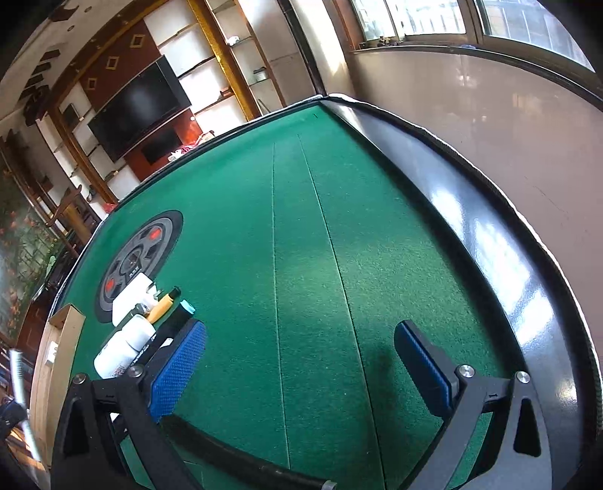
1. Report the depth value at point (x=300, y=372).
roughly 12.5 centimeters
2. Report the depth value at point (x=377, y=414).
roughly 9.4 centimeters
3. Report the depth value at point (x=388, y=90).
roughly 123.1 centimeters
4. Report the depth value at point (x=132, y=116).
roughly 163.4 centimeters
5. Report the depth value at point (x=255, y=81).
roughly 171.2 centimeters
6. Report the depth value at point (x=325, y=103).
roughly 47.3 centimeters
